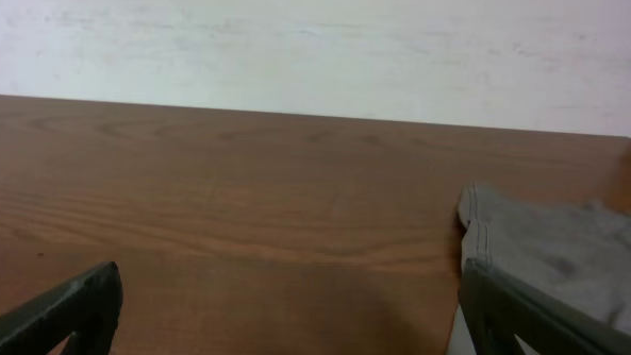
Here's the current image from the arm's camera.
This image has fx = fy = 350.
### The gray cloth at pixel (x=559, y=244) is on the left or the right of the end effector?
right

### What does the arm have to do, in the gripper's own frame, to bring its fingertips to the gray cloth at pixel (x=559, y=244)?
27.6 cm right, 15.1 cm down, 21.3 cm forward

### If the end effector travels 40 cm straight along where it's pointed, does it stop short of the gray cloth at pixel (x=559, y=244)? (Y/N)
N

